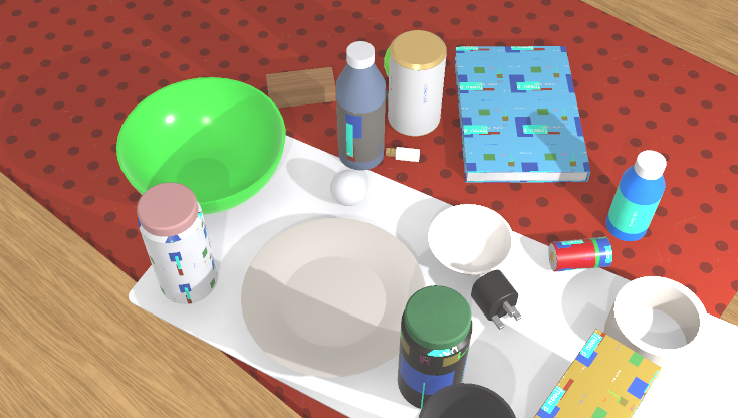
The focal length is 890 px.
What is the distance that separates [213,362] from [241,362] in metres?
0.901

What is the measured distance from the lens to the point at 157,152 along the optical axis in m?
1.075

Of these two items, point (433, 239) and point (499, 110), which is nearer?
point (433, 239)

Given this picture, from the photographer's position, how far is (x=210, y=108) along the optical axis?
1.099m

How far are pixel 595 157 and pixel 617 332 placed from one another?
268mm

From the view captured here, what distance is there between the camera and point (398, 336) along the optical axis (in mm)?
931

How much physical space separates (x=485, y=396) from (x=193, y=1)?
0.751m

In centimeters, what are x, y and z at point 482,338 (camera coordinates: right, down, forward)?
(11.9, 13.6, 94.7)

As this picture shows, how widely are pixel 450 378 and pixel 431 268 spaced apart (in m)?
0.182

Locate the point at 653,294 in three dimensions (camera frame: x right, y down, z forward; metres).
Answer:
(0.299, 0.090, 0.950)

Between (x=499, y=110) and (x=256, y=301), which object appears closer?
(x=256, y=301)

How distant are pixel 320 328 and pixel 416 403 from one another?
0.133m

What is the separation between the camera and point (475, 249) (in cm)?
100.9

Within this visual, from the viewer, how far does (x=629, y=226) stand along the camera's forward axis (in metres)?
1.002

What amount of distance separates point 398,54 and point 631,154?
315 mm

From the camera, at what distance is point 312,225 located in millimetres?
1011

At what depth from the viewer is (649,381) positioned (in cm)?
82.9

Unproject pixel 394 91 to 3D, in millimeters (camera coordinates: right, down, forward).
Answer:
(30, -140, 1070)

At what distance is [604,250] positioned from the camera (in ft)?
3.202

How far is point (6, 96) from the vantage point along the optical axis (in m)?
1.157
